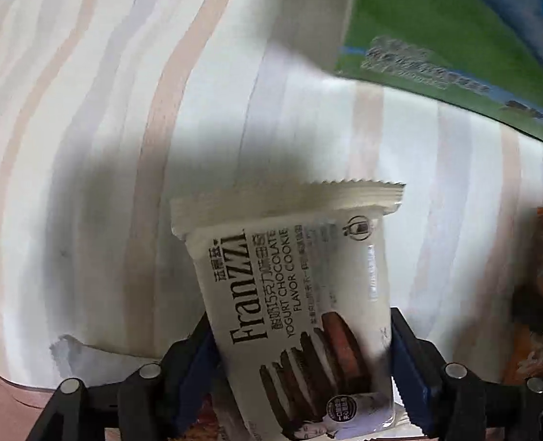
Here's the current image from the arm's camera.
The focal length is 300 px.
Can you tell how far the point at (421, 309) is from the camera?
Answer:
Somewhere near 12.6 cm.
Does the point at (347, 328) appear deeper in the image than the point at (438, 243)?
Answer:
no
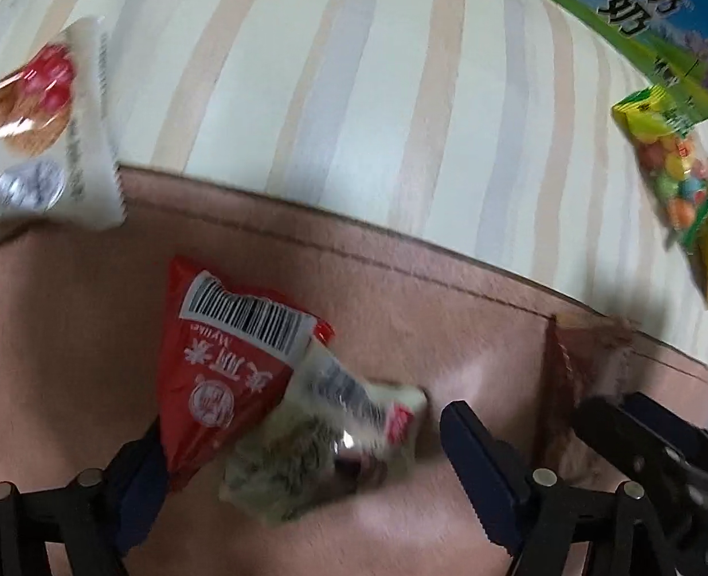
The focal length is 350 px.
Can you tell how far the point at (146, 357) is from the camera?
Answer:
Somewhere near 9.1 cm.
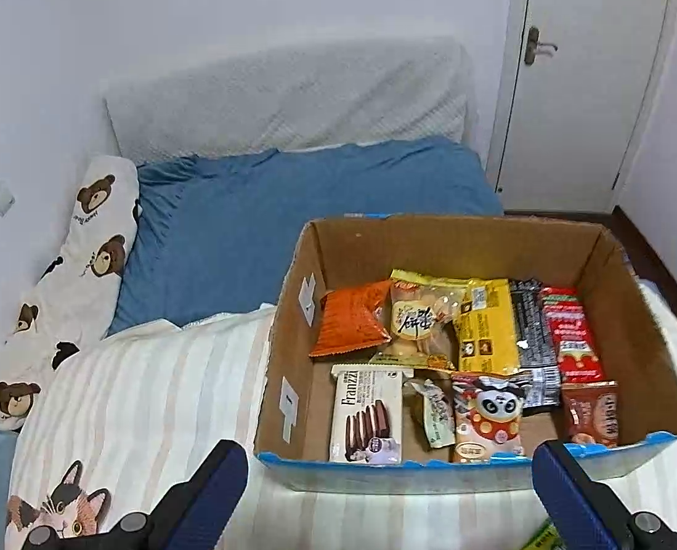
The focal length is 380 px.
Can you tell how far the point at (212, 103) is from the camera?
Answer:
Somewhere near 140.1 cm.
